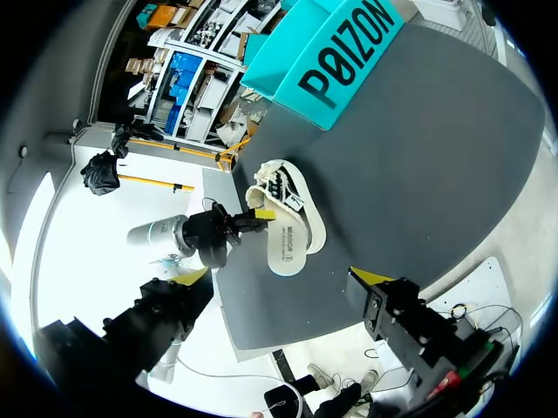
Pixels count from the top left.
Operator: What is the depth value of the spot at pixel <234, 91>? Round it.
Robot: 2.1m.
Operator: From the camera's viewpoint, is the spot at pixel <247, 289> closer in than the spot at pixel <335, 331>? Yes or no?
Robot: No.
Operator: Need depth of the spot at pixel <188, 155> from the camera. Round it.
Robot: 2.2m.
